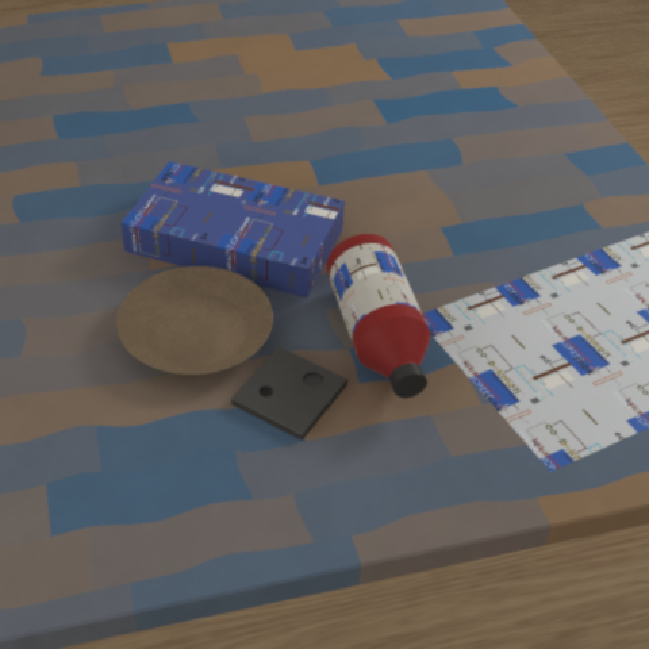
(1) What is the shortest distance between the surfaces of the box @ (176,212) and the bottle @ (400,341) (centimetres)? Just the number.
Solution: 1.2
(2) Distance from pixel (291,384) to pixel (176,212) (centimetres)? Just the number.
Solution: 24.1
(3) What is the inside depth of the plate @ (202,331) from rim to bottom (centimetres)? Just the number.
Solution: 1.5
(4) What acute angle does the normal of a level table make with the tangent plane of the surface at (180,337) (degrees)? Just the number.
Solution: 90
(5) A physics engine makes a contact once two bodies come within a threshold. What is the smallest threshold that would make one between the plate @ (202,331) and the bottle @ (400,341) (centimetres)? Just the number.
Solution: 6.2
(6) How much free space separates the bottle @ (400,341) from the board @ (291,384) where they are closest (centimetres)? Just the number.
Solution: 1.9
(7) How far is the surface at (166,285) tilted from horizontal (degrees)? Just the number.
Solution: 32
